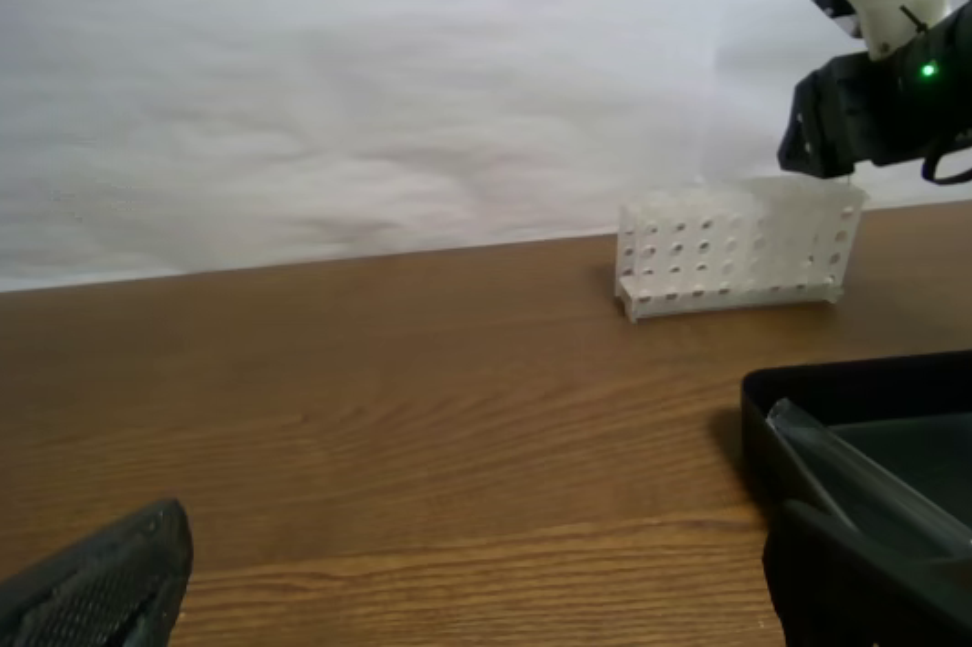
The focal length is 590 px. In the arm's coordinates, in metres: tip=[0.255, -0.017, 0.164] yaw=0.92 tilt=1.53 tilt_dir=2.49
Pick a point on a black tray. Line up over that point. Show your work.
Black tray: pixel (954, 417)
Going straight down, the gripper lands: below the image
Offset right in the image ≈ 0.271 m
Offset up in the image ≈ 0.237 m
Image right, in the arm's axes = (cos(yaw), sin(yaw)) = (cos(0.92), sin(0.92)) = (0.606, 0.796)
Image up, in the arm's axes = (-sin(yaw), cos(yaw)) = (-0.796, 0.606)
Move = offset right × image right + offset up × image up = 0.271 × (0.606, 0.796) + 0.237 × (-0.796, 0.606) = (-0.024, 0.359) m
Goal = tip + move = (0.255, -0.017) + (-0.024, 0.359) = (0.231, 0.342) m
Length of the move = √((-0.024)² + 0.359²) = 0.360 m
Lined up before the move (within 0.02 m)? 0.360 ≥ 0.02, so no
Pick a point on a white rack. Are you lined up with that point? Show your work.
White rack: pixel (744, 243)
Going straight down, the gripper lands: below the image
Offset right in the image ≈ 0.183 m
Offset up in the image ≈ 0.379 m
Image right, in the arm's axes = (cos(yaw), sin(yaw)) = (cos(0.92), sin(0.92)) = (0.606, 0.796)
Image up, in the arm's axes = (-sin(yaw), cos(yaw)) = (-0.796, 0.606)
Move = offset right × image right + offset up × image up = 0.183 × (0.606, 0.796) + 0.379 × (-0.796, 0.606) = (-0.191, 0.375) m
Goal = tip + move = (0.255, -0.017) + (-0.191, 0.375) = (0.064, 0.358) m
Length of the move = √((-0.191)² + 0.375²) = 0.421 m
Lined up (within 0.02 m)? 0.421 ≥ 0.02, so no
